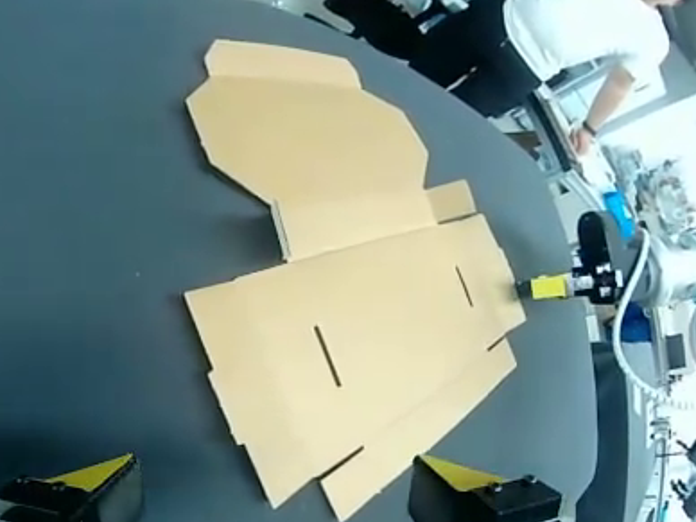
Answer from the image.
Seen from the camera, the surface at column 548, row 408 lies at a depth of 45.4 centimetres.
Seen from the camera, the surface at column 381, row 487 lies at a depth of 24.3 centimetres.
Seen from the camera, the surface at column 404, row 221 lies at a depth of 35.9 centimetres.
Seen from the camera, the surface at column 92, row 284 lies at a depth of 17.5 centimetres.
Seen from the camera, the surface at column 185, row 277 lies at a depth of 21.2 centimetres.
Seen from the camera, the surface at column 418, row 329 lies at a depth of 32.1 centimetres.
